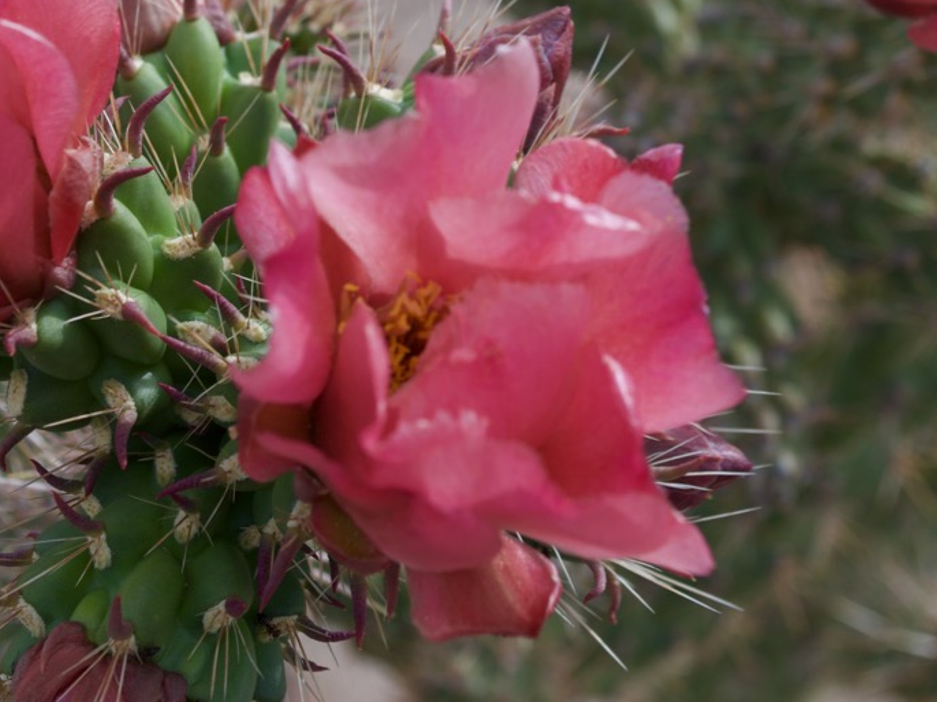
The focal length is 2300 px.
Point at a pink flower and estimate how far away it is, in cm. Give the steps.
Pixel: (477, 347)
Edge pixels: (420, 79), (540, 626)
Size in the image = √((540 − 420)² + (626 − 79)²) = 560 px
True size ≈ 6.4 cm
Depth = focal length × true size / size in the image = 2300 × 6.4 / 560 = 26.3 cm
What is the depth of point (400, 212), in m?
0.270
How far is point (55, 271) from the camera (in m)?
0.284
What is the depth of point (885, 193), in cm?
48.0
